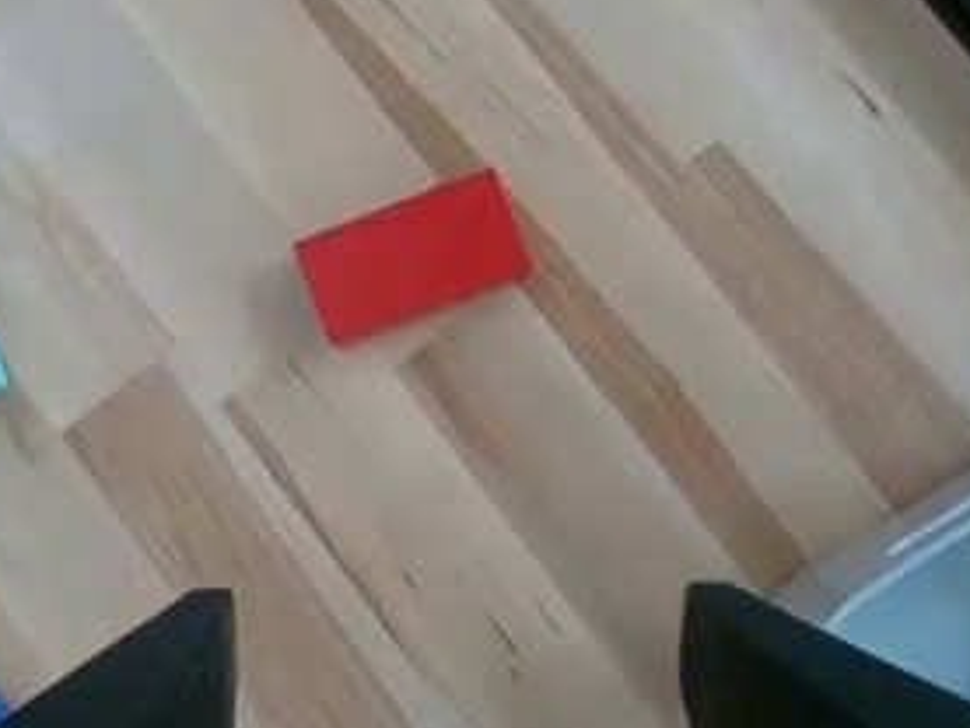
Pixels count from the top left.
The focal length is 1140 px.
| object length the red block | 6.0 centimetres. |
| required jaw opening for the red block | 3.1 centimetres. |
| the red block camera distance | 31.8 centimetres. |
